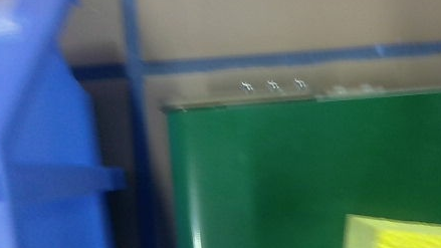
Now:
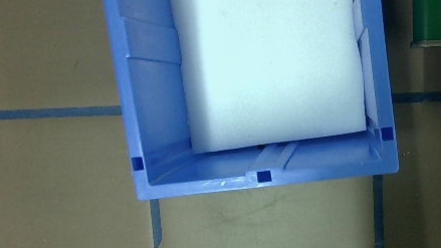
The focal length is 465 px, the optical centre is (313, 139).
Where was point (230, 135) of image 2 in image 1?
out of view
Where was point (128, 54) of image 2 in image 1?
out of view
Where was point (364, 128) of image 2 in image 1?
out of view
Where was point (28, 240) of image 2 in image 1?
out of view
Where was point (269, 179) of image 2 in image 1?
out of view
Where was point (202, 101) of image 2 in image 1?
out of view
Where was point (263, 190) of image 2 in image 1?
out of view
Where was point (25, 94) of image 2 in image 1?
out of view
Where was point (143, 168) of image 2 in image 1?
out of view
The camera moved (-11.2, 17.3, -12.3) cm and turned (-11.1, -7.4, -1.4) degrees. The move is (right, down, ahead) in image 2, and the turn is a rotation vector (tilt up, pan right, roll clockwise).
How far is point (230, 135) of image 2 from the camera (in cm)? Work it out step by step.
In image 1: out of view, so can't triangulate
Depth ≈ 46.3 cm
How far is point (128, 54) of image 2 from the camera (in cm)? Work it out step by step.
In image 1: out of view, so can't triangulate
Depth ≈ 36.3 cm
